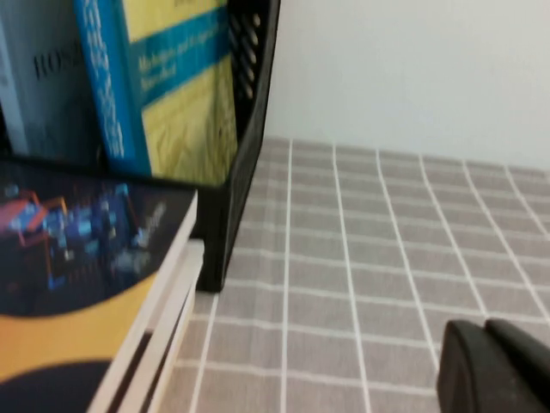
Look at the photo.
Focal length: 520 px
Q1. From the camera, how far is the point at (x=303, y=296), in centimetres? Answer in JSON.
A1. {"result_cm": 36.9}

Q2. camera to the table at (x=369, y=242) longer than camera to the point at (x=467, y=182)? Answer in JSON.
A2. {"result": false}

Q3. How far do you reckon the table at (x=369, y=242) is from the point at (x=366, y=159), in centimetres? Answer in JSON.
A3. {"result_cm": 15.7}

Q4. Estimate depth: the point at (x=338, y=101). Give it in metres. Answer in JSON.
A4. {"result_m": 0.563}

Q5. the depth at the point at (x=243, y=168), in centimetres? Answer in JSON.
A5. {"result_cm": 39.5}

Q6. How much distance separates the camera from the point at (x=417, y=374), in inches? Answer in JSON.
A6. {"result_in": 12.7}

